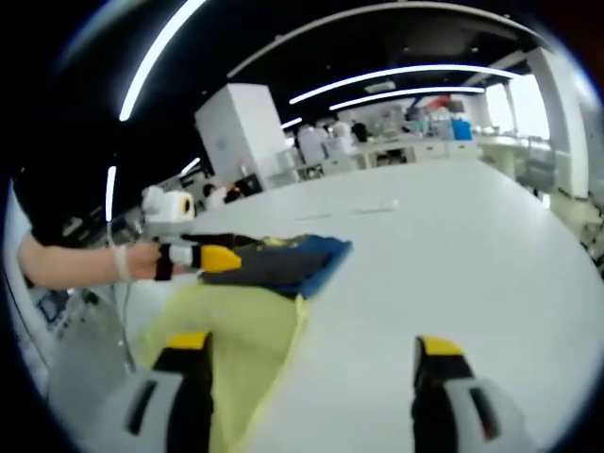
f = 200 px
How far is the spot at pixel x=271, y=117 from where the picture was taken? (Unit: cm)
294.5

Which is nearest the camera out of the spot at pixel x=450, y=198 and the spot at pixel x=222, y=137?
spot at pixel x=450, y=198

closer to camera: the spot at pixel x=401, y=118 or the spot at pixel x=160, y=233?
spot at pixel x=160, y=233

For the spot at pixel x=447, y=331 and the spot at pixel x=144, y=202, whose distance to the camera is larger?
spot at pixel x=144, y=202

Estimate, in the real 3D scene, the distance from the spot at pixel x=271, y=117 to the spot at pixel x=447, y=331. (Unit: cm)
372.0

